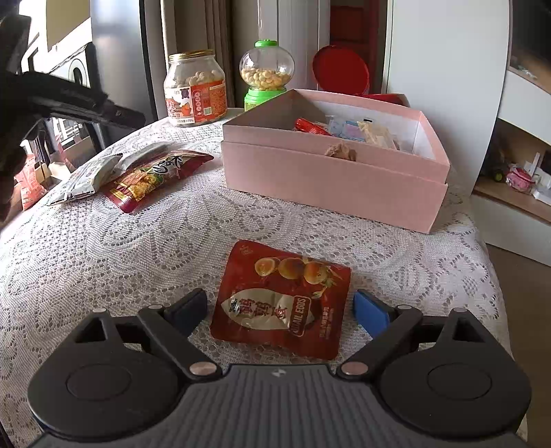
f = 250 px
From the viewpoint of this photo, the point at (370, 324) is 11.0 cm away.
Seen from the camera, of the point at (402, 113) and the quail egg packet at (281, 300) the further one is the point at (402, 113).
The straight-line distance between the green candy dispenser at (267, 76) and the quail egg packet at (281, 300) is 33.1 cm.
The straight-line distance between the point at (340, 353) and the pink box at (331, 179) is 13.6 cm.
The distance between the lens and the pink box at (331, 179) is 20.4 cm.
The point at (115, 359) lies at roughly 5.2 cm from the camera.
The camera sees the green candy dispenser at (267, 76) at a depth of 32.7 cm.
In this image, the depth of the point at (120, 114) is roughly 17.1 cm.
